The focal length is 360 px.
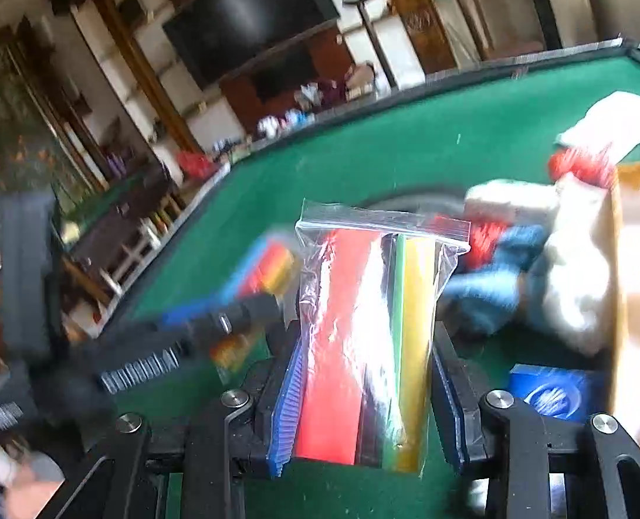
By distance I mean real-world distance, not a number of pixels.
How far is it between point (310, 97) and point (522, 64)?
2.217 meters

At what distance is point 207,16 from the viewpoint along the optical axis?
2144 mm

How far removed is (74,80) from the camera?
2633 mm

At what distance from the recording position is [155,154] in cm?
306.9

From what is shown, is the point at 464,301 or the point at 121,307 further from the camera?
the point at 121,307

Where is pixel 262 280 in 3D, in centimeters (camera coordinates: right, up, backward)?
(-3.6, -1.3, -22.6)

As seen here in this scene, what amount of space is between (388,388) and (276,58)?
276.1cm

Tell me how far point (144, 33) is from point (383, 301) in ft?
10.922

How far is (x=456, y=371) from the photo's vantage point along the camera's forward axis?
9.1cm

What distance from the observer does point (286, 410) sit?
0.091 metres

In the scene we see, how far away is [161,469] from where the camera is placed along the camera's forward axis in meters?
0.070

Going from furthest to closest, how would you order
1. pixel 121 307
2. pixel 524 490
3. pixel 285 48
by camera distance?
pixel 285 48, pixel 121 307, pixel 524 490

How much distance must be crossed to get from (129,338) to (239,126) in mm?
3016

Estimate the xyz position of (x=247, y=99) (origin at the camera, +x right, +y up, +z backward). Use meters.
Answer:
(-0.605, 1.257, -2.662)

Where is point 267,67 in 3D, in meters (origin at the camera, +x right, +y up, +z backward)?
(-0.430, 1.432, -2.441)

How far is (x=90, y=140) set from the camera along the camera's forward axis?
294.9 cm

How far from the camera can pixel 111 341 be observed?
0.411 feet

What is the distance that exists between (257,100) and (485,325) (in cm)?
283.6

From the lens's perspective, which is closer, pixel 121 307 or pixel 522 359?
pixel 522 359

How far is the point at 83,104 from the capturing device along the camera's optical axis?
2807mm

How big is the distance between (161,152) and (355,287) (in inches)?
135.97

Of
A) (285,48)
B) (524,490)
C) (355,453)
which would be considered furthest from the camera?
(285,48)
